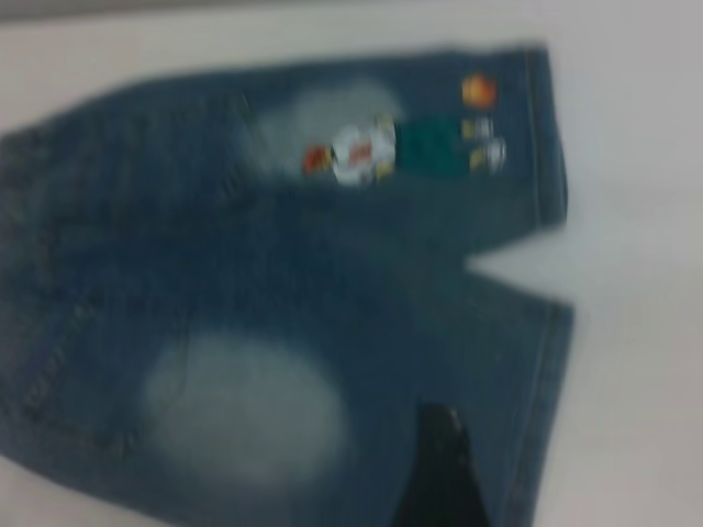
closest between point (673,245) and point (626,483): Point (626,483).
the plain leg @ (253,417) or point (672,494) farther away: The plain leg @ (253,417).
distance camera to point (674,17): 0.511 m.
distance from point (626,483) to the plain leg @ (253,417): 0.221 m.
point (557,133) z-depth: 0.484 m.
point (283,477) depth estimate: 0.410 m.
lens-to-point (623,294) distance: 0.411 m.
